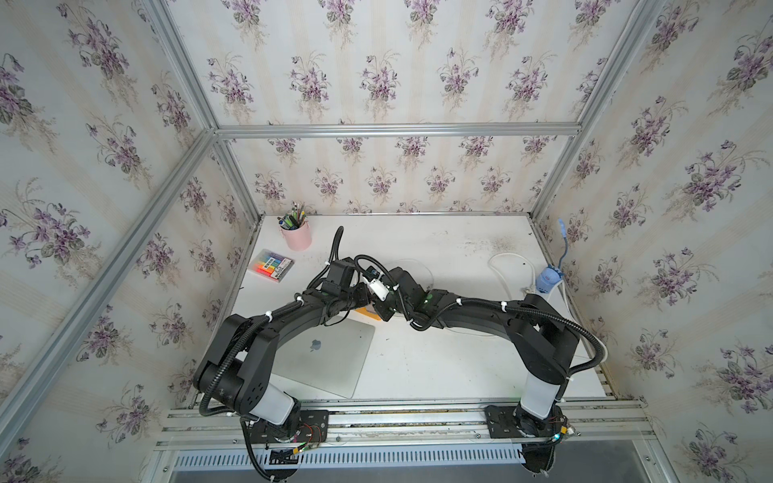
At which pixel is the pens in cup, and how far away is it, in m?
(292, 221), 1.025 m
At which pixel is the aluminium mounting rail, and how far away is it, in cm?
(608, 418), 76.7 cm
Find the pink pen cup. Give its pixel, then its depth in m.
(300, 239), 1.062 m
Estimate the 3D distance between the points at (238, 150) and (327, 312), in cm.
71.1
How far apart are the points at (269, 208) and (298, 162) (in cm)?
26.3
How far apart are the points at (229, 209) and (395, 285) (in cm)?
75.4
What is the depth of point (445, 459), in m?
0.701
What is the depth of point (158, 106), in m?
0.739
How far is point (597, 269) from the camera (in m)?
0.935
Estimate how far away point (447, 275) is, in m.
1.015
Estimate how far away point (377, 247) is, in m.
1.114
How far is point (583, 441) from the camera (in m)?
0.729
